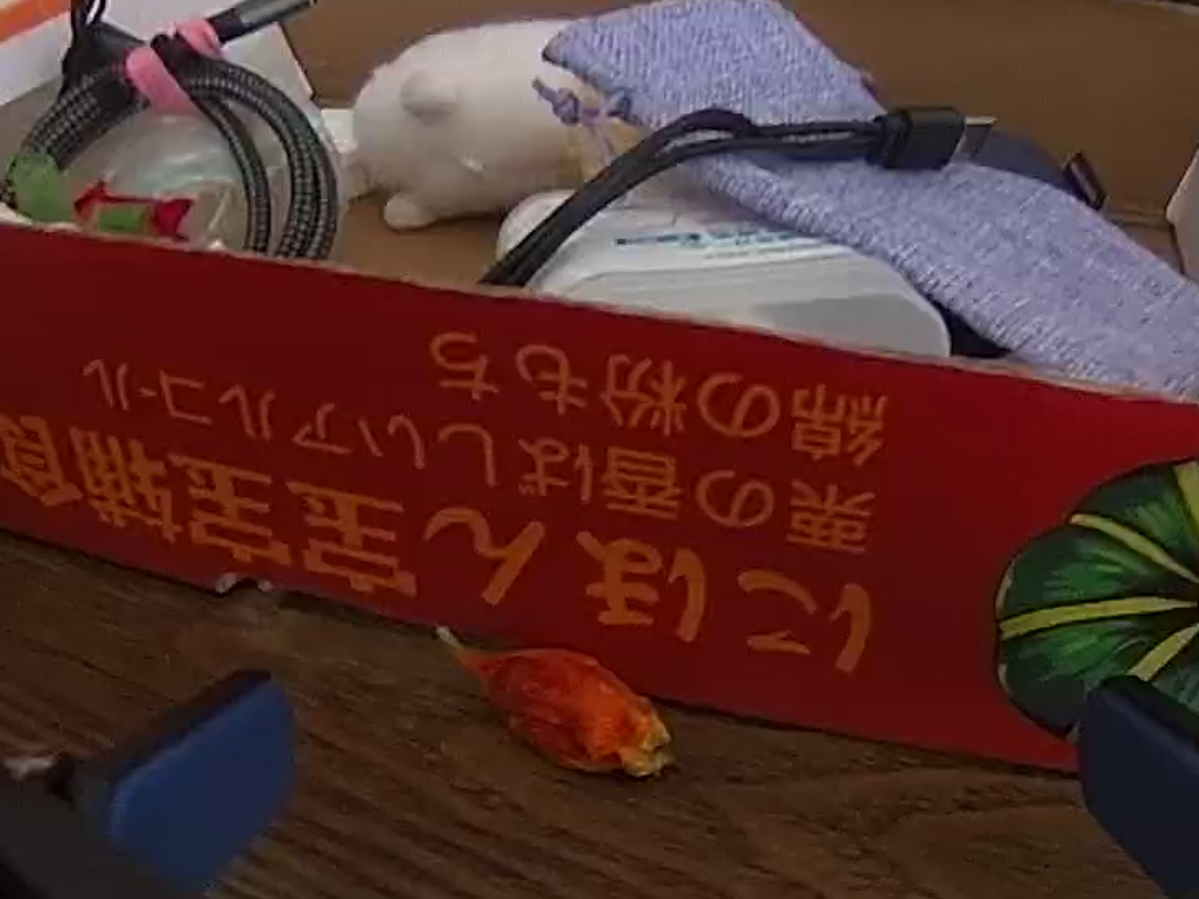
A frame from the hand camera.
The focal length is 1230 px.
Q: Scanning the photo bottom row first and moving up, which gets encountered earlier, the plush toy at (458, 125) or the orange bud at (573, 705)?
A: the orange bud
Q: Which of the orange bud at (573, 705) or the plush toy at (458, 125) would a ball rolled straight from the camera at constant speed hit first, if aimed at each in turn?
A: the orange bud
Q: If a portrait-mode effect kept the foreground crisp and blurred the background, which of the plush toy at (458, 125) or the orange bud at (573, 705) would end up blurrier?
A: the plush toy
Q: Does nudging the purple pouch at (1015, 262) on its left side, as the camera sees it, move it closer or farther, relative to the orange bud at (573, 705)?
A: farther
